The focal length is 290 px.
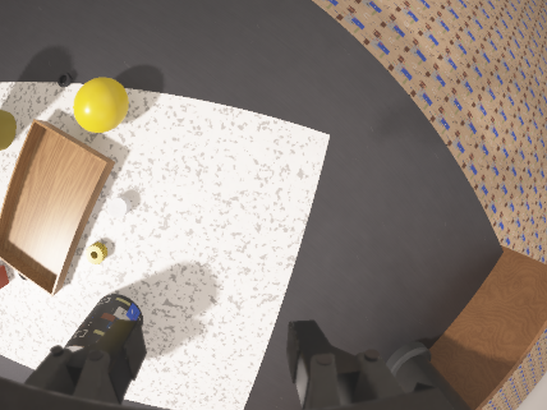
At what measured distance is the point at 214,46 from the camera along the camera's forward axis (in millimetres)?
286

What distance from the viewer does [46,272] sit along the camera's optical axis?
280mm

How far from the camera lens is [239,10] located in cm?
28.4

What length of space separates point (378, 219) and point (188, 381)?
0.344 meters

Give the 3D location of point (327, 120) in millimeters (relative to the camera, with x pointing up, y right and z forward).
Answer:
(98, 64, 321)

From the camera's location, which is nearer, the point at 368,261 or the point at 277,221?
the point at 277,221

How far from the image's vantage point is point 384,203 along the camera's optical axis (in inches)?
13.77

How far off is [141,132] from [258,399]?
0.406 meters

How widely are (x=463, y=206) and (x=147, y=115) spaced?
1.460 ft

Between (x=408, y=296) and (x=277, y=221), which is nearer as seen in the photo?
(x=277, y=221)

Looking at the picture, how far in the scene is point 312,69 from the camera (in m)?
0.309

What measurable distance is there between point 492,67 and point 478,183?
70.7 cm

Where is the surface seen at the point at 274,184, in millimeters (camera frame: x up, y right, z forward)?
(23, 1, 321)

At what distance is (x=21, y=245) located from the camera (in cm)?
26.8

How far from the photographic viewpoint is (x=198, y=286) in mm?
323

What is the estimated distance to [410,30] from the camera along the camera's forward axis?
109.8 cm

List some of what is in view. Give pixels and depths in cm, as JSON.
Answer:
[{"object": "gear", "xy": [93, 254], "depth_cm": 28.6}, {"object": "nut", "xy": [68, 79], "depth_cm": 25.0}, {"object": "cap", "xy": [119, 206], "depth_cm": 27.7}, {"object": "ball", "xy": [100, 105], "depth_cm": 22.3}, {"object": "tray", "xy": [49, 205], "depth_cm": 27.1}]

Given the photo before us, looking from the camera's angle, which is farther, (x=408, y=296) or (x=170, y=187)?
(x=408, y=296)
